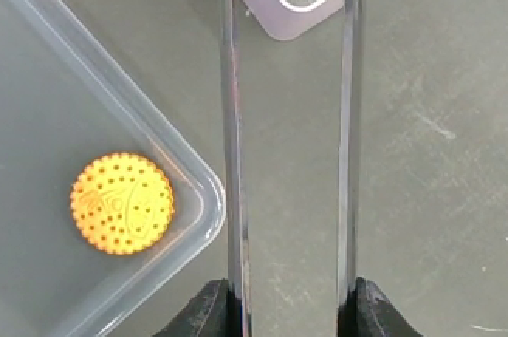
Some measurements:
Q1. Is the orange cookie at (120, 195) more than 7 centimetres wide, edge to edge? Answer in JSON.
A1. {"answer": false}

Q2. Say the depth of the orange cookie at (120, 195). Give it in cm. Answer in JSON.
A2. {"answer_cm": 28.8}

